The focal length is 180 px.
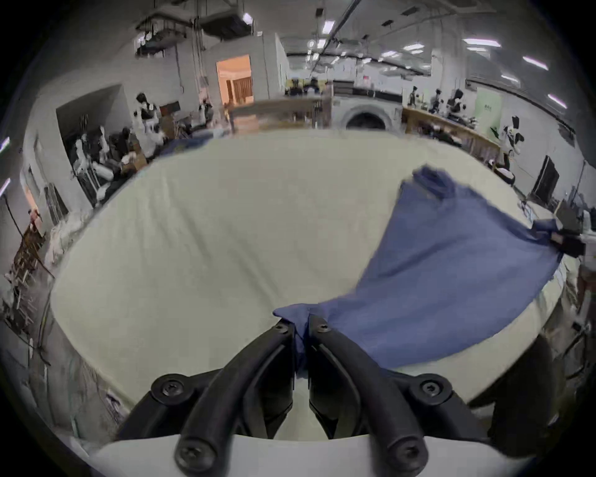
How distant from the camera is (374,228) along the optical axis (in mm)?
262

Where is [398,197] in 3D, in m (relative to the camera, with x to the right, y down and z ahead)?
(0.204, -0.084, 0.317)

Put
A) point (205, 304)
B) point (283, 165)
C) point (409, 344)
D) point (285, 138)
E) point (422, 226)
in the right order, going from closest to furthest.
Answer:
1. point (409, 344)
2. point (205, 304)
3. point (422, 226)
4. point (283, 165)
5. point (285, 138)

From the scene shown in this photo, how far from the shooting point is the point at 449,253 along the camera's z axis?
0.656 ft

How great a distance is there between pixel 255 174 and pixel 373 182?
28.2 cm

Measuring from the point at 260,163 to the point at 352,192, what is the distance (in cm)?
27.1

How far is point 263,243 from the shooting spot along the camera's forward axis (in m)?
0.250

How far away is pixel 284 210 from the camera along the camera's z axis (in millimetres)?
300

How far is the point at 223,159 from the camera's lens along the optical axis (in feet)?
1.680

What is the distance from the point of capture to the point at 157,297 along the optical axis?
184mm

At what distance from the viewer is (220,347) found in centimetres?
15.3

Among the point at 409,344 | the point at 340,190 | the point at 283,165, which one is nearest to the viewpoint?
the point at 409,344

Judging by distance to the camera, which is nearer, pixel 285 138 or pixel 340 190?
pixel 340 190

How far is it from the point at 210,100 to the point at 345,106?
583.9cm

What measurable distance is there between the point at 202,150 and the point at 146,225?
0.503 meters

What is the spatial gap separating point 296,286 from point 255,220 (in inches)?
5.38

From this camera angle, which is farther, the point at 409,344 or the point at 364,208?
the point at 364,208

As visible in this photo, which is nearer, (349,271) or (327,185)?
(349,271)

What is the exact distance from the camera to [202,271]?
0.217 meters

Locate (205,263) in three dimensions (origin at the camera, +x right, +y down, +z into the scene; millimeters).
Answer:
(-131, 34, 226)

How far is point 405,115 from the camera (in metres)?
1.064

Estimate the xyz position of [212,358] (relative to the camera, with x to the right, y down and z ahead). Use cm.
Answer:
(-9.0, 12.5, 14.3)

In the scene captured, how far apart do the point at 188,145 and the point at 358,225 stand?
884mm
